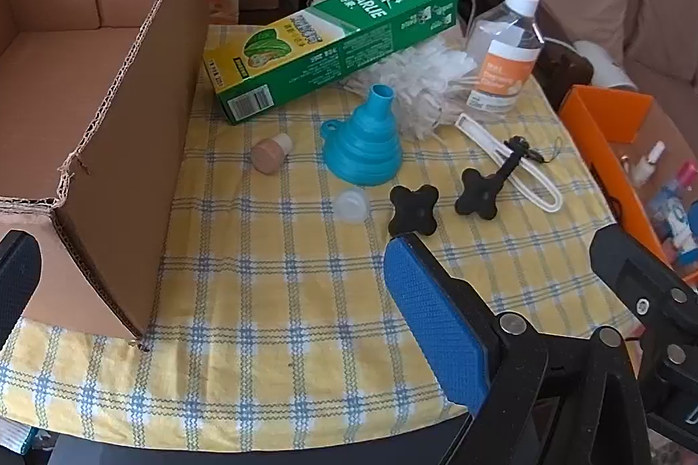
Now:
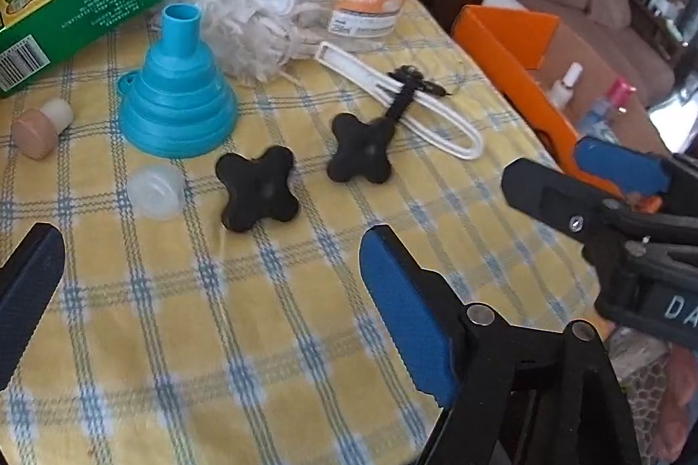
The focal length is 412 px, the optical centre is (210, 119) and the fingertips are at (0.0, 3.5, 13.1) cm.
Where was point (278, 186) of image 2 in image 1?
[427, 212]
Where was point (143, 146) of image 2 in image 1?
[340, 174]
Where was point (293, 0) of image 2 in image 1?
[447, 83]
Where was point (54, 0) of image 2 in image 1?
[288, 63]
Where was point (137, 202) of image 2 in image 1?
[339, 210]
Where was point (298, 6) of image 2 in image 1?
[450, 87]
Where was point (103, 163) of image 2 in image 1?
[313, 182]
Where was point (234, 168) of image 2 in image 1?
[401, 196]
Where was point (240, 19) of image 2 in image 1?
[412, 94]
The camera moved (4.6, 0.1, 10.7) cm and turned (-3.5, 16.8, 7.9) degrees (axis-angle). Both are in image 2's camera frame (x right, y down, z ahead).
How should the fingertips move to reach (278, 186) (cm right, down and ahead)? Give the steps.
Match in image 1: (427, 212)
Lens distortion: too large to triangulate
Depth by eye ≈ 18.0 cm
Right of the camera = (x - centre x) * depth / focal length = (278 - 210) * 18.0 / 412 = 3.0 cm
Down from the camera = (y - centre y) * depth / focal length = (186 - 119) * 18.0 / 412 = 2.9 cm
Offset = (right, down, depth) - fingertips = (3.0, 2.9, 18.0) - (0.0, 3.5, 13.1) = (3.0, -0.6, 4.9) cm
Between the fingers? no
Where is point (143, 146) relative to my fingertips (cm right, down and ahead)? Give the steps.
Match in image 1: (340, 174)
Lens distortion: too large to triangulate
Depth by eye ≈ 21.0 cm
Right of the camera = (x - centre x) * depth / focal length = (143 - 210) * 21.0 / 412 = -3.4 cm
Down from the camera = (y - centre y) * depth / focal length = (146 - 119) * 21.0 / 412 = 1.4 cm
Offset = (right, down, depth) - fingertips = (-3.4, 1.4, 21.0) - (0.0, 3.5, 13.1) = (-3.4, -2.1, 7.9) cm
Between the fingers? no
